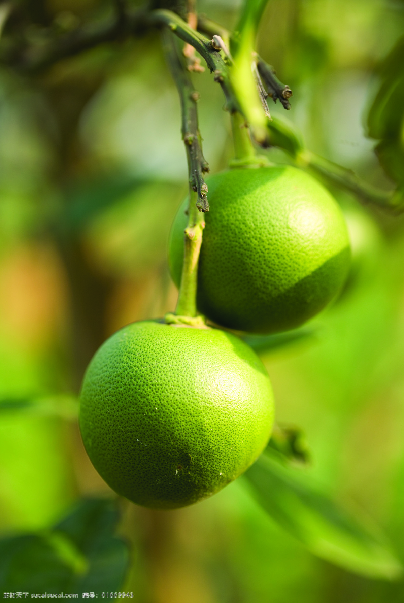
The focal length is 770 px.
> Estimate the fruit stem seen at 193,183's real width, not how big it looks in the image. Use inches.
Looks like 0.2 in.
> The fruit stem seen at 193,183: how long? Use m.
Around 0.111 m, longest side.
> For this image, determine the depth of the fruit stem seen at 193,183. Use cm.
It's 26.5 cm away.
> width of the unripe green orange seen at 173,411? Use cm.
Approximately 6.9 cm.
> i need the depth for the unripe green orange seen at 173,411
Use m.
0.265 m or so.
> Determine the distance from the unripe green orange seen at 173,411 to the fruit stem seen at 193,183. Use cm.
My estimate is 7.9 cm.
